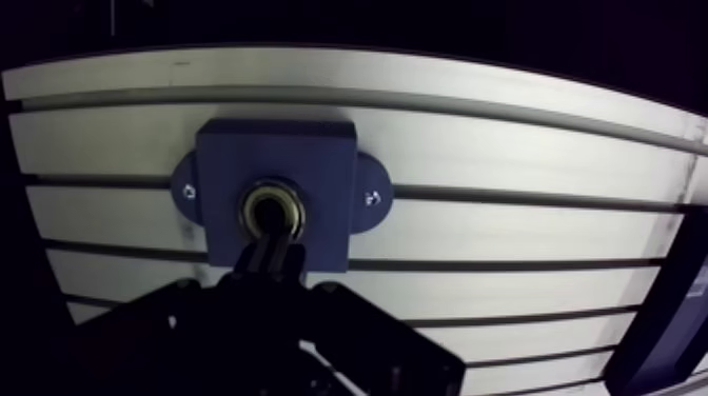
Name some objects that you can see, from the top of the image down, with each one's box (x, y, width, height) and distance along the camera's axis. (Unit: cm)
white slatted panel: [3, 48, 684, 89], 18.5 cm
white slatted panel: [11, 104, 681, 98], 20.9 cm
blue mounting block: [171, 119, 222, 153], 19.0 cm
white slatted panel: [27, 186, 653, 74], 22.1 cm
white slatted panel: [47, 251, 610, 68], 25.6 cm
white slatted panel: [461, 353, 150, 43], 31.1 cm

